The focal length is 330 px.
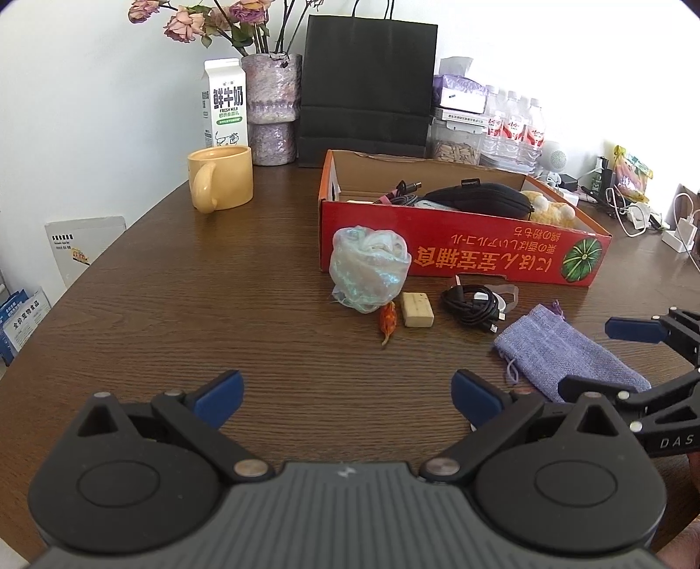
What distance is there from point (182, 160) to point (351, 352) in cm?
75.0

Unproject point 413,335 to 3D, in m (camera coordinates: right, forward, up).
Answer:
(0.050, 0.244, -0.032)

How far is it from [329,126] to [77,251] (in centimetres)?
96.2

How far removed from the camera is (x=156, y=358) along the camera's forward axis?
205 mm

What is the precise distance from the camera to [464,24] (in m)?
0.523

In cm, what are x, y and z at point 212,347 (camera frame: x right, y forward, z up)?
(-9.8, 22.1, -4.0)

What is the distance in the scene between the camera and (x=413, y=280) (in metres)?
0.303

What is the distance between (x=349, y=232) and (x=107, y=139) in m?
0.870

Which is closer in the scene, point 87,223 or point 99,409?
point 99,409

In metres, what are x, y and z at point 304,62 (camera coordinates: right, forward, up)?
(-0.082, 0.511, 0.440)

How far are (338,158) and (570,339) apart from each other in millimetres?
382

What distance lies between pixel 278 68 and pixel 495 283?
0.541 meters

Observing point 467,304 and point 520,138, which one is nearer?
point 467,304

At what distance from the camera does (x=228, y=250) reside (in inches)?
13.16

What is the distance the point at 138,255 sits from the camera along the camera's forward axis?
319mm

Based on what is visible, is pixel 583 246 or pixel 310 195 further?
pixel 310 195

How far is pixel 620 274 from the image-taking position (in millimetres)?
362

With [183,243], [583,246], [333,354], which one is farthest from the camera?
[183,243]

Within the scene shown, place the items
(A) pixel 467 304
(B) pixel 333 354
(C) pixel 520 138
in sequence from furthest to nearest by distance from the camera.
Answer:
(C) pixel 520 138, (A) pixel 467 304, (B) pixel 333 354

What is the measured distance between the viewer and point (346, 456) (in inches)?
6.38

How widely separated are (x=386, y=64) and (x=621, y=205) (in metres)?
0.725

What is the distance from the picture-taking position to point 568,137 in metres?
0.660

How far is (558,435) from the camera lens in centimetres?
6.4
